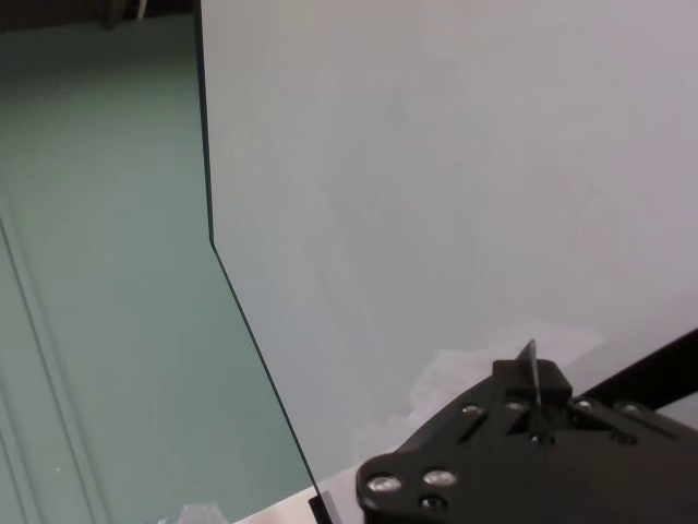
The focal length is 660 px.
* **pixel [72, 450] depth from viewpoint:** 1.42 metres
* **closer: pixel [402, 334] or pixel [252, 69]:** pixel [402, 334]
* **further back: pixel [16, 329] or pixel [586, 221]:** pixel [16, 329]
